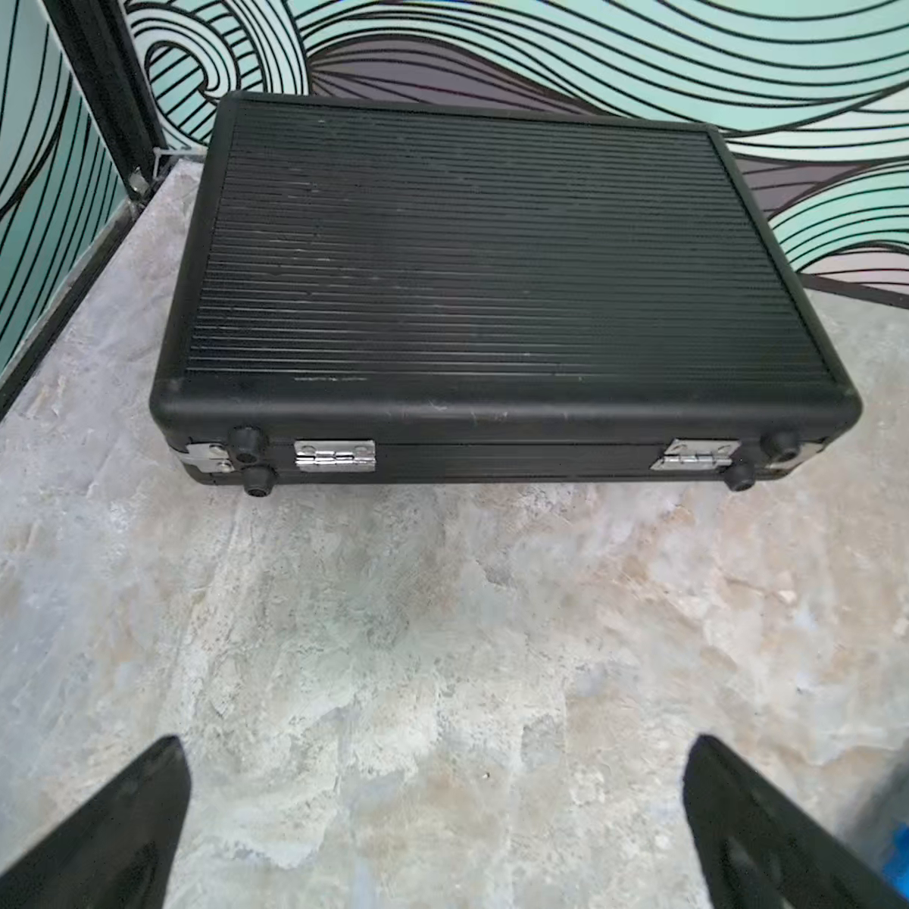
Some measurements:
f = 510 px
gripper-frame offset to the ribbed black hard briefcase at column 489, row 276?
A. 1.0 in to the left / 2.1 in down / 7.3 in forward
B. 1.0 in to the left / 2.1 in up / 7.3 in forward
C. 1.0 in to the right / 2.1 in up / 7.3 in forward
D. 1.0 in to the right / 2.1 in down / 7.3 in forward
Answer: C. 1.0 in to the right / 2.1 in up / 7.3 in forward
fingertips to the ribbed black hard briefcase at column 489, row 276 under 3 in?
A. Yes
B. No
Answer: B. No
